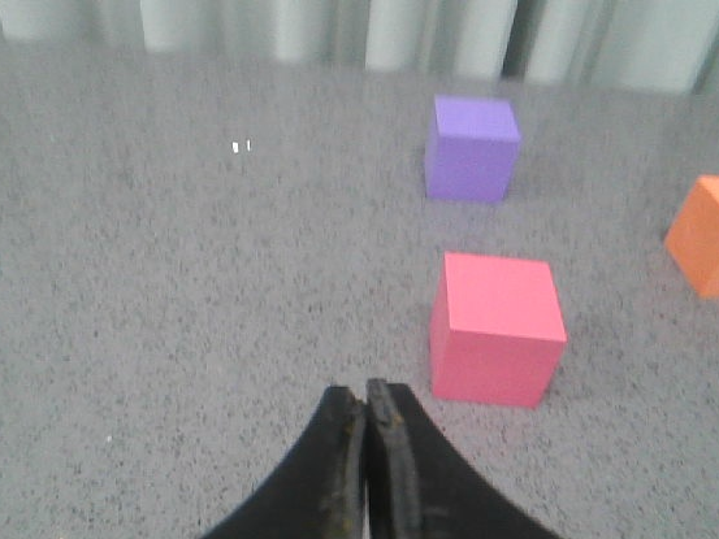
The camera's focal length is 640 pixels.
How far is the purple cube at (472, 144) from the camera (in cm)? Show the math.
Actual size ≈ 8.1 cm
Opposite edges: (469, 200), (476, 98)
Size in pixels = √((476 − 469)² + (200 − 98)²) = 102 px
Depth = focal length × actual size ÷ size in pixels = 640 × 8.1 ÷ 102 = 50.8 cm
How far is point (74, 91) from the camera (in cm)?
58.3
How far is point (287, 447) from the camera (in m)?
0.332
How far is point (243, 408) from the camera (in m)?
0.347
